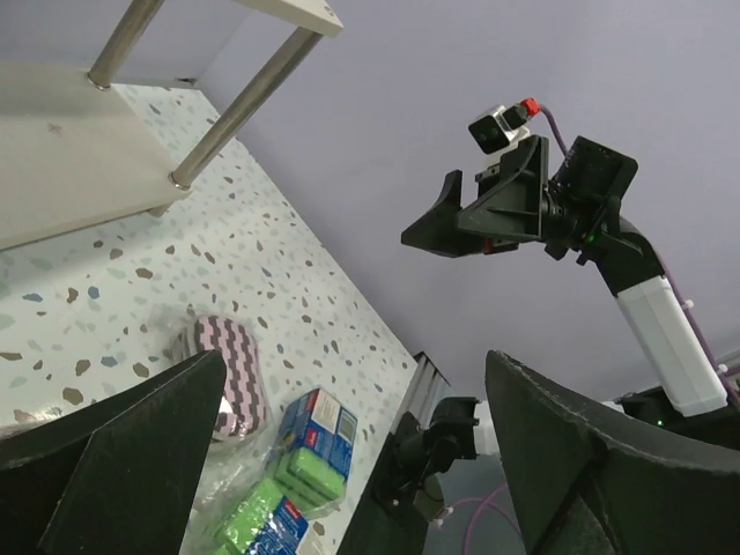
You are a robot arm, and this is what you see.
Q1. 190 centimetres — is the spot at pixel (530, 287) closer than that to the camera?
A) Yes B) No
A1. A

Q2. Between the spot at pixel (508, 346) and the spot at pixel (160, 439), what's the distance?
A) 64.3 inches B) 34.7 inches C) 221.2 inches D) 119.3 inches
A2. B

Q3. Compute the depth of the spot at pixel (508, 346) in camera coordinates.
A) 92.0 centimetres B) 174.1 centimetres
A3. A

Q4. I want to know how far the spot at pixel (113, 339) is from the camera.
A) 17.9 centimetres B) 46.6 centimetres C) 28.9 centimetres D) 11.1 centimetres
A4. B

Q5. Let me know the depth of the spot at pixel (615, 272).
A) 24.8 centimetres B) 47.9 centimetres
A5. B

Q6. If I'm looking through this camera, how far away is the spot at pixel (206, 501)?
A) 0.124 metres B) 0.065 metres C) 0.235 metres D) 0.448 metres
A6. D

